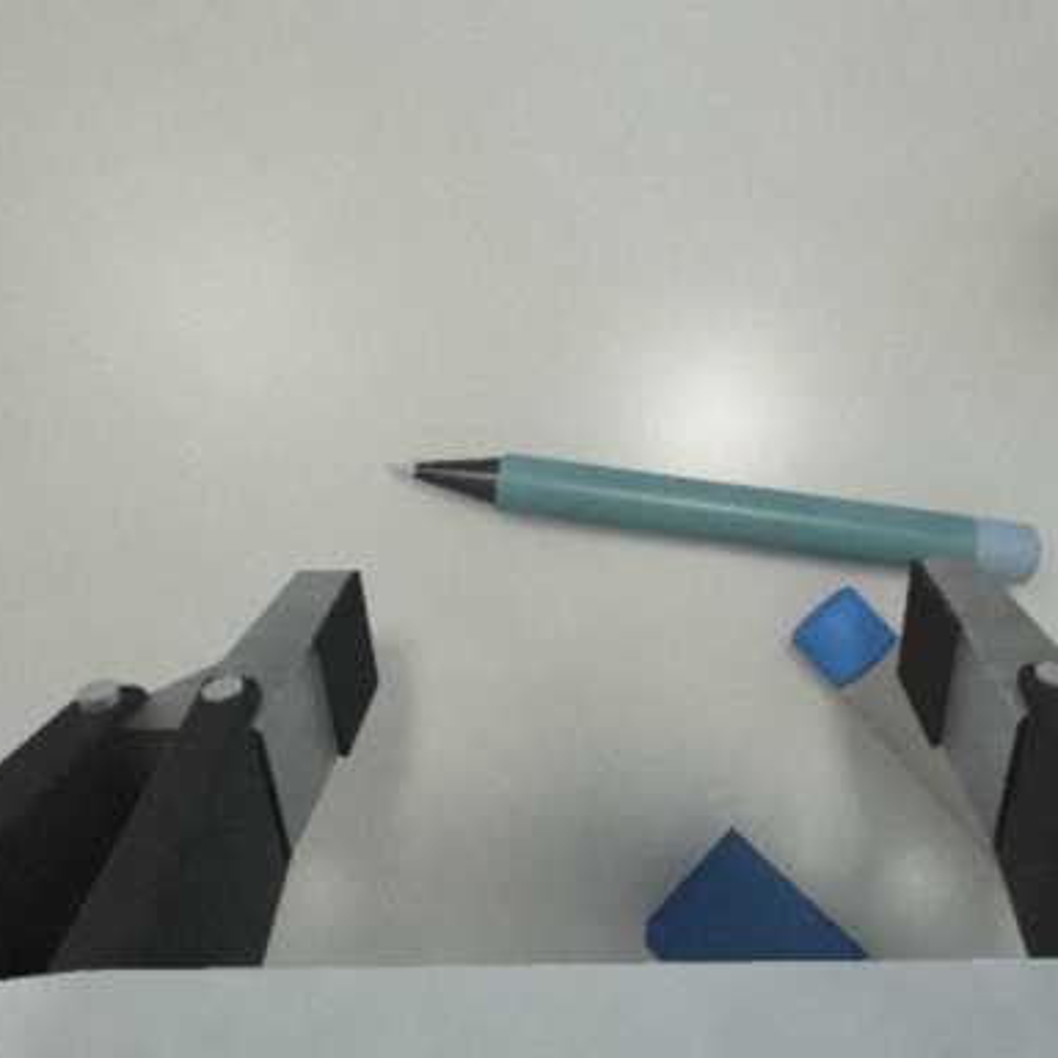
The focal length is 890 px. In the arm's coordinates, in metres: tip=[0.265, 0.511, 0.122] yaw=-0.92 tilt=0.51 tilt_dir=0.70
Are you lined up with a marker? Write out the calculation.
Marker: at (734, 513)
Going straight down, the gripper lands at: (642, 613)
Error right in the picture ≈ 0.019 m
Error up in the picture ≈ 0.020 m
Picture right, in the arm's axes = (cos(yaw), sin(yaw)) = (cos(-0.92), sin(-0.92)) = (0.606, -0.796)
Picture up, in the arm's axes = (-sin(yaw), cos(yaw)) = (0.796, 0.606)
Move = error right × picture right + error up × picture up = 0.019 × (0.606, -0.796) + 0.020 × (0.796, 0.606) = (0.027, -0.003) m
Goal = tip + move = (0.265, 0.511) + (0.027, -0.003) = (0.292, 0.508) m
Length of the move = √(0.027² + (-0.003)²) = 0.027 m
Lined up (within 0.02 m)? 0.027 ≥ 0.02, so no
